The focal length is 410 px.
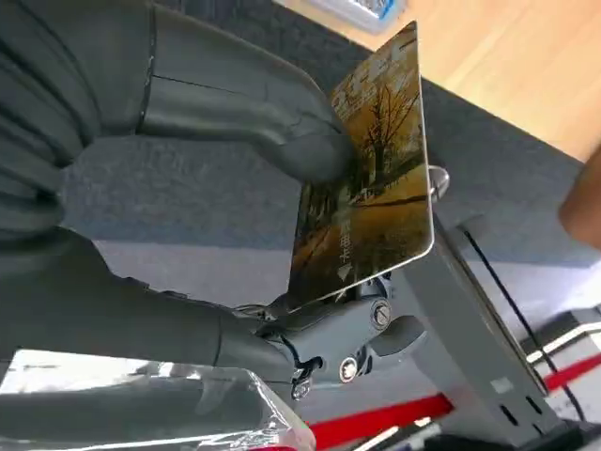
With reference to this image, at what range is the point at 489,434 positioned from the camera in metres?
0.791

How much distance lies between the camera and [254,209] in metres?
1.461

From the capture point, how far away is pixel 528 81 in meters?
0.305

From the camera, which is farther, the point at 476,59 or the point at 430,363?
the point at 430,363

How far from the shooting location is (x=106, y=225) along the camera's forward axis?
1.313m

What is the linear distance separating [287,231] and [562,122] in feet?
4.260

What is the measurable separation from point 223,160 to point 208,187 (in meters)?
0.116

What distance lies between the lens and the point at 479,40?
0.862 ft

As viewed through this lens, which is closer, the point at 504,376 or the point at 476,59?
the point at 476,59

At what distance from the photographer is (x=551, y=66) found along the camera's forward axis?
0.300 metres

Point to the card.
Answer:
(368, 178)

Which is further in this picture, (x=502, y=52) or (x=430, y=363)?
(x=430, y=363)

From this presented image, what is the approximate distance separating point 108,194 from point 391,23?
1181 millimetres

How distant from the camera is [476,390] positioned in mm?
835

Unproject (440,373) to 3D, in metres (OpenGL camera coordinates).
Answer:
(0.333, -0.351, -0.929)

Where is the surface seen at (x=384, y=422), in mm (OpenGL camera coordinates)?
(173, -405, -815)

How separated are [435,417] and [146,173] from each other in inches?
39.05

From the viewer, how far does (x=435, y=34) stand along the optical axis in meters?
0.250
